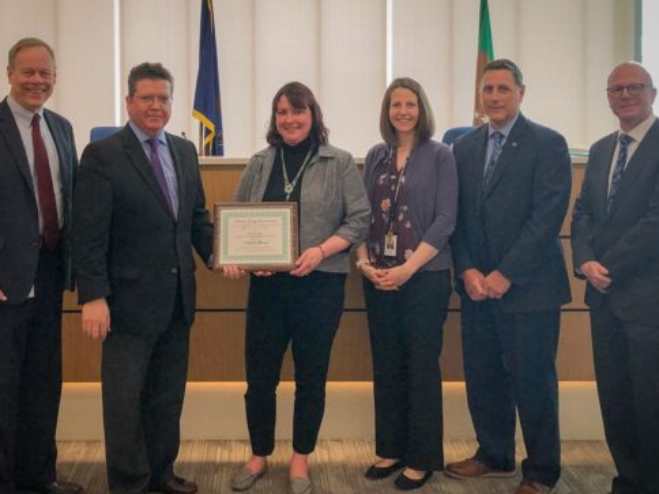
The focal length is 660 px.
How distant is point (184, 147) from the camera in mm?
2337

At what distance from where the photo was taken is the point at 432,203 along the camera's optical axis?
241cm

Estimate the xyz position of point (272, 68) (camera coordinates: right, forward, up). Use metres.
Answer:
(-0.47, 5.44, 1.48)

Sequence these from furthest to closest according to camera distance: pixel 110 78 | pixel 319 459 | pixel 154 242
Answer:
pixel 110 78, pixel 319 459, pixel 154 242

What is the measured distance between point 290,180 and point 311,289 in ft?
1.32

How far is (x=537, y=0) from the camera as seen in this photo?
552 cm

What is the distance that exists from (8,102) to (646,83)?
2.13 metres

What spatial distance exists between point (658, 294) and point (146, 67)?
5.92 ft

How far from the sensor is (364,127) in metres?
5.50

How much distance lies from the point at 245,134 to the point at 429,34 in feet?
5.72

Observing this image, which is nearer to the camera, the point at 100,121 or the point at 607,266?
the point at 607,266

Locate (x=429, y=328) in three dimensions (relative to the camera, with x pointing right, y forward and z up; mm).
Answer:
(365, 2404, -298)

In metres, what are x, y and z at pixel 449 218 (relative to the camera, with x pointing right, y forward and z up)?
(0.44, 2.39, 0.10)

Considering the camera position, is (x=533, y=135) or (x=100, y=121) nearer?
(x=533, y=135)

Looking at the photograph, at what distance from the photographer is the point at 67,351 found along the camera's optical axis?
9.69 feet

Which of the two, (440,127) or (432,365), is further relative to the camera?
(440,127)

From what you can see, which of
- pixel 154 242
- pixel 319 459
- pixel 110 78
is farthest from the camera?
pixel 110 78

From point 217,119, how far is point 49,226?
2735 mm

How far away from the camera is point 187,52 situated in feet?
17.8

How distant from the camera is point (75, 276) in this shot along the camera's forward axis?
221 centimetres

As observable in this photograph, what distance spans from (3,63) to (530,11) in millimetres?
4411

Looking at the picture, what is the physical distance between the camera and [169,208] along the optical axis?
7.10ft

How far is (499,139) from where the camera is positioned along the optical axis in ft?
8.06
